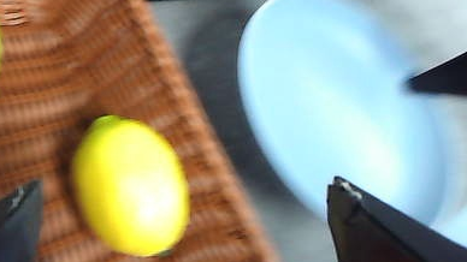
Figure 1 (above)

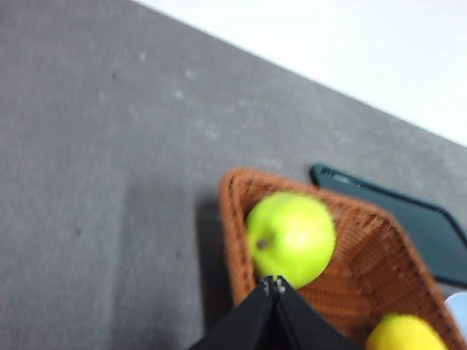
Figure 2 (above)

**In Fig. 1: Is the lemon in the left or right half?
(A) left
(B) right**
A

